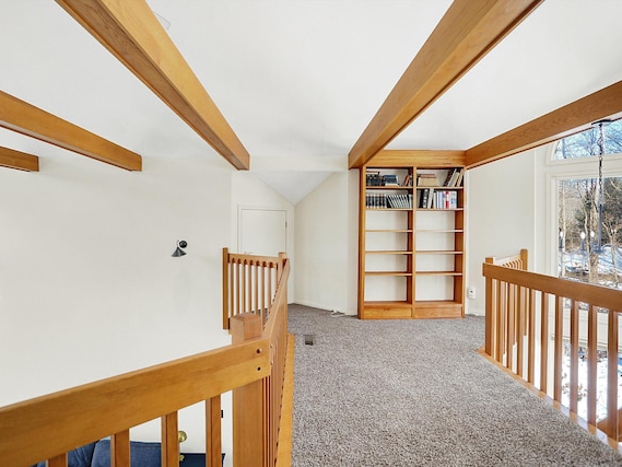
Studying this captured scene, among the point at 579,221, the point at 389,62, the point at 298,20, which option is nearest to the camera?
the point at 298,20

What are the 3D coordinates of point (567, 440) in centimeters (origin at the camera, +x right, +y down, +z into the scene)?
(135, 109, 157)

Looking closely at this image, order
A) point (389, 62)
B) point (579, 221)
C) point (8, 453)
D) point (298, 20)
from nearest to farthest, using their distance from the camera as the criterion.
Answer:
point (8, 453) < point (298, 20) < point (389, 62) < point (579, 221)

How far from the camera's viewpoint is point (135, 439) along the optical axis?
11.7ft

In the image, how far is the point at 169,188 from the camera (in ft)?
12.6

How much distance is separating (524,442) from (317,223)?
3.30m

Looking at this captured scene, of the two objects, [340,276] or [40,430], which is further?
[340,276]

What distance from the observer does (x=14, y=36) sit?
2186 millimetres

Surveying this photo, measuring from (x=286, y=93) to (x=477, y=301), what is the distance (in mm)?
3606

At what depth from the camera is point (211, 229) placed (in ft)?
12.7

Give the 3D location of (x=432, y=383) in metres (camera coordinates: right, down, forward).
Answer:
(0.88, 1.09, 2.13)

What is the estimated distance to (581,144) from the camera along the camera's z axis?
3.73 metres

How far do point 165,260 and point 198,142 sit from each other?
1.63 meters

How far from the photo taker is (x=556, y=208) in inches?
150

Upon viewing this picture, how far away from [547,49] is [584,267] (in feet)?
9.62

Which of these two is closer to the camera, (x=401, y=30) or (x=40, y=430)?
(x=40, y=430)

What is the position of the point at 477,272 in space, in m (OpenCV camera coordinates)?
(2.28, 0.54, 4.05)

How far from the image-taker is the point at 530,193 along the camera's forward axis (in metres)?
3.84

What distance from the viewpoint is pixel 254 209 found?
13.9 ft

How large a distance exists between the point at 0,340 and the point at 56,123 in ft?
10.8

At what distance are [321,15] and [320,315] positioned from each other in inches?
128

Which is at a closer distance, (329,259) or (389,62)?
(389,62)

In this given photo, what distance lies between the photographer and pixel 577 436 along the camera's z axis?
159cm
